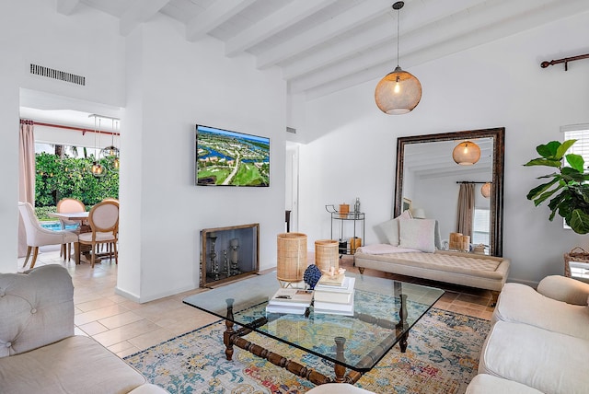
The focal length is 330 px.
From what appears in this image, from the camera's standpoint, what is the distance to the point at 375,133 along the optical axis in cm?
551

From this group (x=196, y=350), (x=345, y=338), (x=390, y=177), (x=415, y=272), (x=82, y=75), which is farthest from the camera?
(x=390, y=177)

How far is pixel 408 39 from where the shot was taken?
171 inches

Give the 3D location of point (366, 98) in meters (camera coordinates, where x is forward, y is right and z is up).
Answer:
(5.60, 1.24, 1.68)

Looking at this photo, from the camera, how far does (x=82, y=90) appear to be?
10.9ft

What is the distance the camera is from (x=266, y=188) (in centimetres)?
490

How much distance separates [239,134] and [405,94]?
89.7 inches

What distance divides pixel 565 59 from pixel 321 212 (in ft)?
13.3

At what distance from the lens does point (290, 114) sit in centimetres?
602

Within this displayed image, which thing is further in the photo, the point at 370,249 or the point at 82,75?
the point at 370,249

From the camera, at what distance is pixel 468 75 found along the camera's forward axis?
4.65 meters

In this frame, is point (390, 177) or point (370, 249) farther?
point (390, 177)

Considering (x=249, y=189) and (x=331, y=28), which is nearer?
(x=331, y=28)

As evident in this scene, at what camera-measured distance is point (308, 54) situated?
15.6 ft

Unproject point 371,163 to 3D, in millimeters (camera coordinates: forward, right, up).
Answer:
(5566, 1309, 572)

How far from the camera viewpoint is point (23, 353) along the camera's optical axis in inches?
60.2

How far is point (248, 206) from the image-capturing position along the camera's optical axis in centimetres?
462

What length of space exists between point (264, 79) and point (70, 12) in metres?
2.43

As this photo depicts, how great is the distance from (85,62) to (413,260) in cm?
429

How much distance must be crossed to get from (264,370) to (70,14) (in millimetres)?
3714

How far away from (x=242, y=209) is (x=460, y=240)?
307 centimetres

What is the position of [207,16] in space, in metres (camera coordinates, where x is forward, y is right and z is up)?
(3.52, -0.94, 1.95)

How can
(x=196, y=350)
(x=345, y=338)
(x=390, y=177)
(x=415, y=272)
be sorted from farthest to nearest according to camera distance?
(x=390, y=177) → (x=415, y=272) → (x=196, y=350) → (x=345, y=338)
